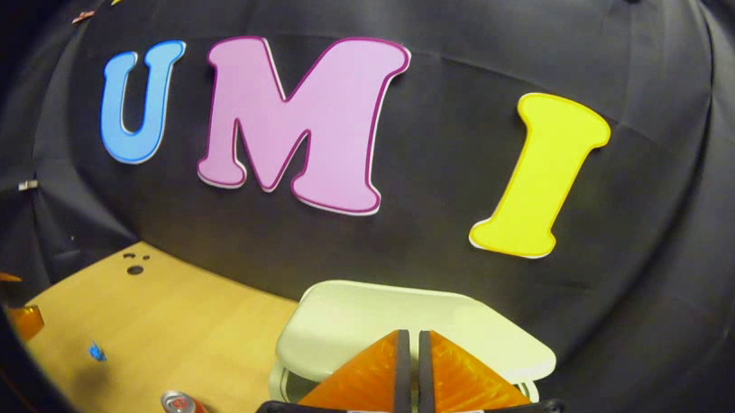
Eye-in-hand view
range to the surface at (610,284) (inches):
17.3
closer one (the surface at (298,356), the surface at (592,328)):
surface at (298,356)
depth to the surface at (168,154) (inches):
19.6
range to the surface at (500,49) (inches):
12.8
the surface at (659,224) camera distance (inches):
14.1
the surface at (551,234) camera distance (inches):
16.7
